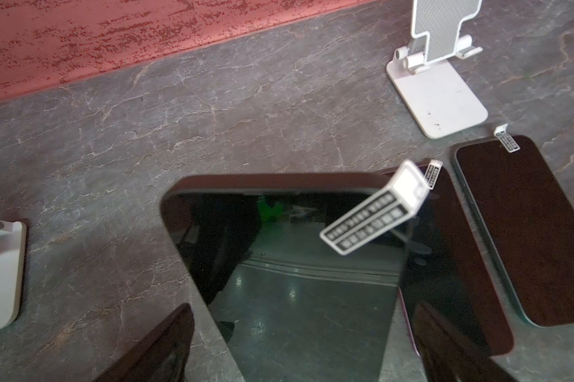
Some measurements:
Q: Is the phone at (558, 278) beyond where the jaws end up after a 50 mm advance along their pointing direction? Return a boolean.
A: true
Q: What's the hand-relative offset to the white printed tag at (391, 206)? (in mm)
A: right 21 mm, then up 60 mm, then back 15 mm
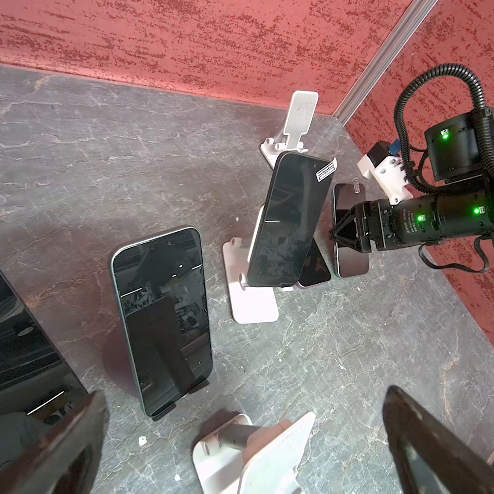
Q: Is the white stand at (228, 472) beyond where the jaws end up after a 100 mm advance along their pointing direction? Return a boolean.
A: false
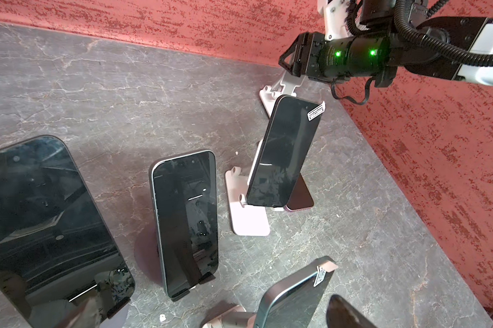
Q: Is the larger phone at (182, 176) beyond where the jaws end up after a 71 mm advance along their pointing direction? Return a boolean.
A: true
